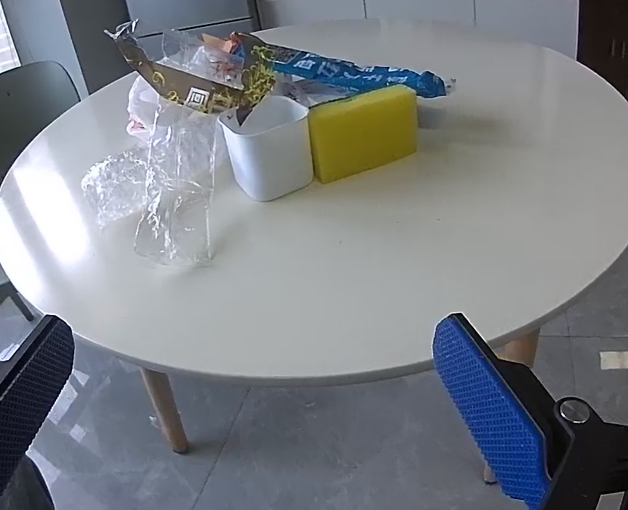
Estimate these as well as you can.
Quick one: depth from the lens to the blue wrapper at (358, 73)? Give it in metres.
0.379 m.
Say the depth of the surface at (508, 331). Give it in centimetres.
21.5 cm.
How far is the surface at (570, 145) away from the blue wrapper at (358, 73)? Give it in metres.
0.207 m.
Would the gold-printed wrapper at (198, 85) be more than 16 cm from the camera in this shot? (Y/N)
Y.
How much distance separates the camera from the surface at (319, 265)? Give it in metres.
0.274 m.
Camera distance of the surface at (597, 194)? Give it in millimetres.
288 mm.
